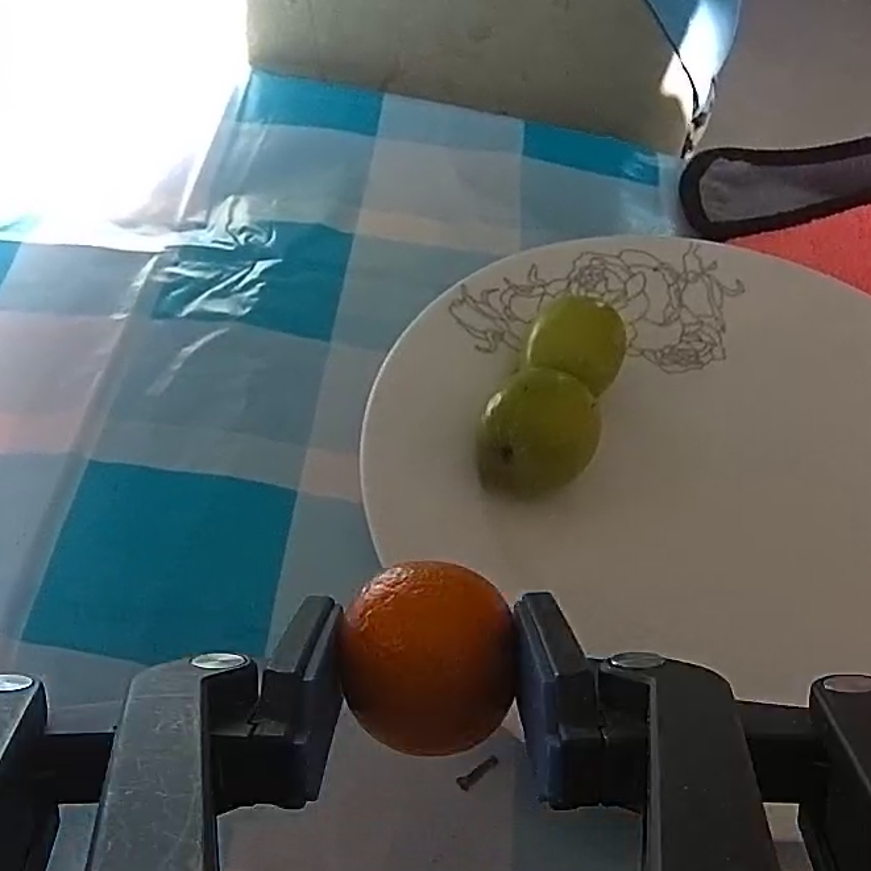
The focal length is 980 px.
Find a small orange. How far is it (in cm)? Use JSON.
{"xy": [423, 634], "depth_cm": 13.3}
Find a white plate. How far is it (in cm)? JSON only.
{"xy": [804, 497], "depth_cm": 25.8}
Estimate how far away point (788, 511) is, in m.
0.255
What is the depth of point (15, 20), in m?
0.381
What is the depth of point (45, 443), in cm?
24.8
